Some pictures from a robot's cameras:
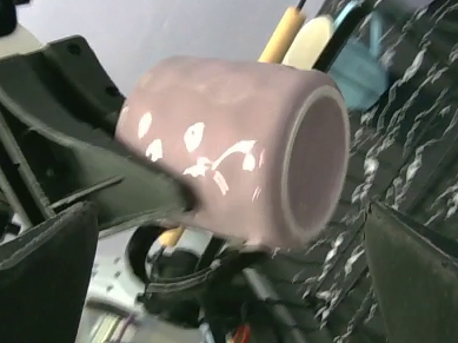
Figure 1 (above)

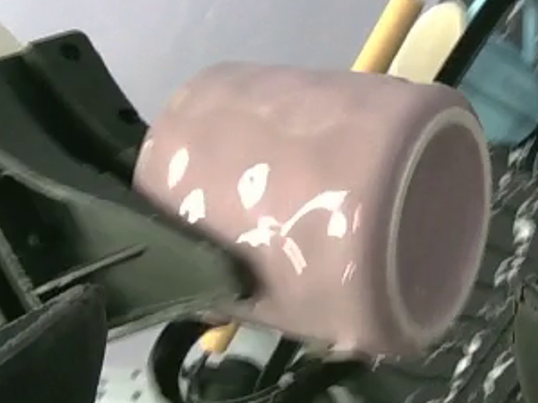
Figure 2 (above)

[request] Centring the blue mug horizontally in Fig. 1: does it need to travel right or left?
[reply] left
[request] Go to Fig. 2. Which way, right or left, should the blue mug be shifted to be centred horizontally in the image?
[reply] left
